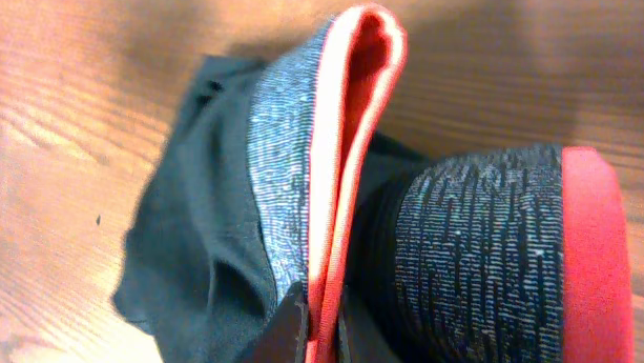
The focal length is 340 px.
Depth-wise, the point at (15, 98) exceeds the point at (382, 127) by 5.1 inches.
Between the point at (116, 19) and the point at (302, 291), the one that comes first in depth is the point at (302, 291).
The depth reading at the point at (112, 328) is 11.9 inches.
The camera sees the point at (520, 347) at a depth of 2.9 inches.
